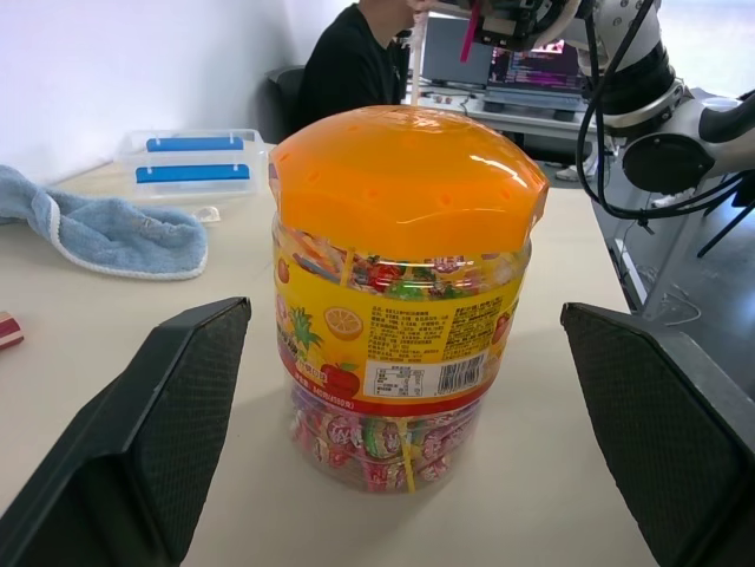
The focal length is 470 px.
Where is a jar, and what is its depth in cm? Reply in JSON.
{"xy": [401, 353], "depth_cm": 19.0}
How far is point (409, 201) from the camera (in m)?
0.171
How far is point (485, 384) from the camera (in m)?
0.225
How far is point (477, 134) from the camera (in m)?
0.198
